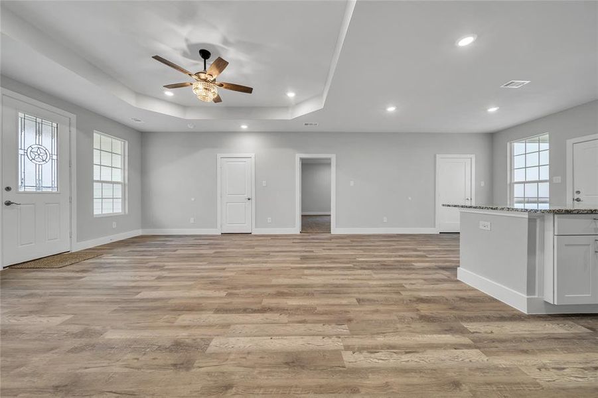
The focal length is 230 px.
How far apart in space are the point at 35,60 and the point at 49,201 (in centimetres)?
208

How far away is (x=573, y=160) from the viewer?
4.15 m

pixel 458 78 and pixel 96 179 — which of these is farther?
pixel 96 179

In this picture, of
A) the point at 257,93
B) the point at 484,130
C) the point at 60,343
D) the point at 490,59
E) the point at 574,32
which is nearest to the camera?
the point at 60,343

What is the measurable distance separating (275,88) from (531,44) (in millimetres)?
3308

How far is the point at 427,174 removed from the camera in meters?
5.96

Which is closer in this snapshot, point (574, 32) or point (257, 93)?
point (574, 32)

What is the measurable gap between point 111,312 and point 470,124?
6993 millimetres

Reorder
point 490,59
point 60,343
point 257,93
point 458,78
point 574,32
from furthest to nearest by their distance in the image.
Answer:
point 257,93 → point 458,78 → point 490,59 → point 574,32 → point 60,343

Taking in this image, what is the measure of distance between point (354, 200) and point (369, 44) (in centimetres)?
397

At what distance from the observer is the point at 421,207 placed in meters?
5.95

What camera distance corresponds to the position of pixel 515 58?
8.70 feet

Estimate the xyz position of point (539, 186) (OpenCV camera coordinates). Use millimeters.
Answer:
(5162, -277, 4875)

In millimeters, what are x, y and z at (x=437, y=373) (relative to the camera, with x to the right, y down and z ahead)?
(770, 971, 1269)

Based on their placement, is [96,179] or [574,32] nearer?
[574,32]

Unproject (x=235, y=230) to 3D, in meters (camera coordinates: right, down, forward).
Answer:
(-1.65, 0.82, 5.88)

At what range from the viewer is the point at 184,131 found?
5738 millimetres

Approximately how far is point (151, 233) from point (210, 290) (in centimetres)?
445

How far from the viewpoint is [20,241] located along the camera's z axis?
3240 mm

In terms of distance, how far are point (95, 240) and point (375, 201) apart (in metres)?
6.23

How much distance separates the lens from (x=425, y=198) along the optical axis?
5957 millimetres

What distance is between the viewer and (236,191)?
588cm

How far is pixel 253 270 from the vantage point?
10.0ft
